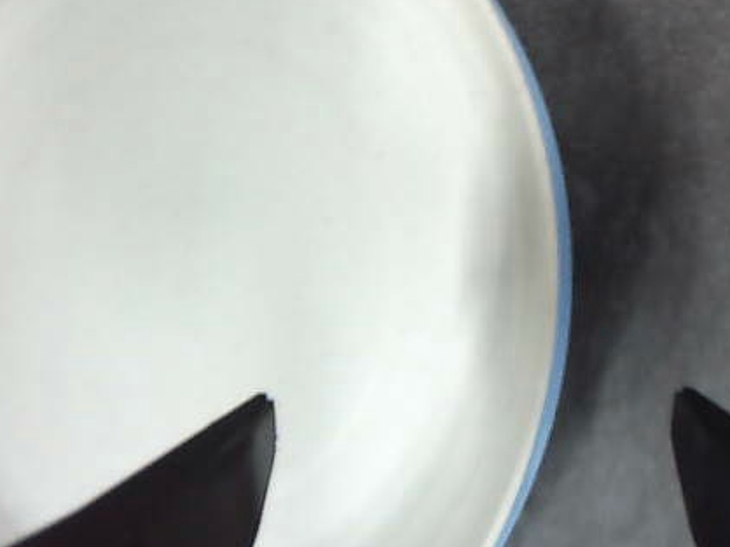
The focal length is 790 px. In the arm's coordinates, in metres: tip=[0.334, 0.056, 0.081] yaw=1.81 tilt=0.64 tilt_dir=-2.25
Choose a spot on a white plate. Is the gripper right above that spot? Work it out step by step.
White plate: pixel (198, 198)
Going straight down, the gripper lands at: (534, 403)
Gap right in the picture ≈ -0.094 m
Gap up in the picture ≈ 0.046 m
Picture right, in the arm's axes = (cos(yaw), sin(yaw)) = (cos(1.81), sin(1.81)) = (-0.237, 0.972)
Picture up, in the arm's axes = (-sin(yaw), cos(yaw)) = (-0.972, -0.237)
Move = gap right * picture right + gap up * picture up = -0.094 * (-0.237, 0.972) + 0.046 * (-0.972, -0.237) = (-0.022, -0.102) m
Target = tip + move = (0.334, 0.056) + (-0.022, -0.102) = (0.312, -0.046) m
Distance to move = sqrt((-0.022)^2 + (-0.102)^2) = 0.104 m
Lined up (within 0.02 m)? 0.104 >= 0.02, so no
